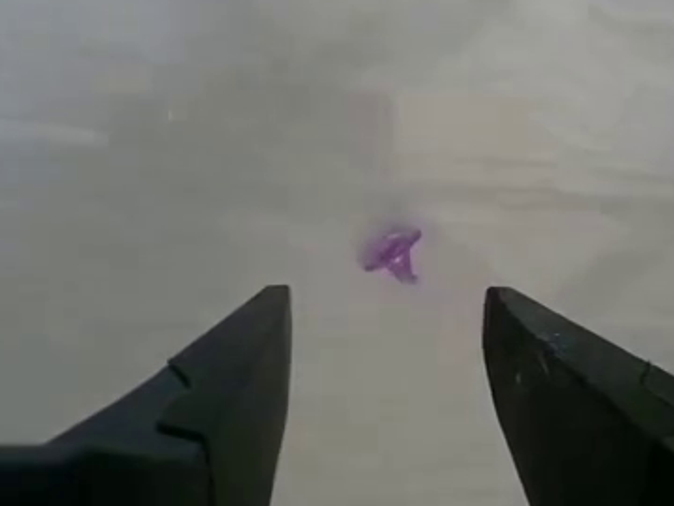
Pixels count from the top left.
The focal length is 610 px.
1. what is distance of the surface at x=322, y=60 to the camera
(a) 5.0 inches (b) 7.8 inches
(b)
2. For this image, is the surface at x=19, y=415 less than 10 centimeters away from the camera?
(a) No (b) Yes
(a)
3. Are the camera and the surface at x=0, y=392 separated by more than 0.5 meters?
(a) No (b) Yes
(a)
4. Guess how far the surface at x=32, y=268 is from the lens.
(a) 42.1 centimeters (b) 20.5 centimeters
(b)
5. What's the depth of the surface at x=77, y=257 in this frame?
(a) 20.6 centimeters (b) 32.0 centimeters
(a)
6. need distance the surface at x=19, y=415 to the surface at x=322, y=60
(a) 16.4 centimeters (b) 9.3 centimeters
(a)
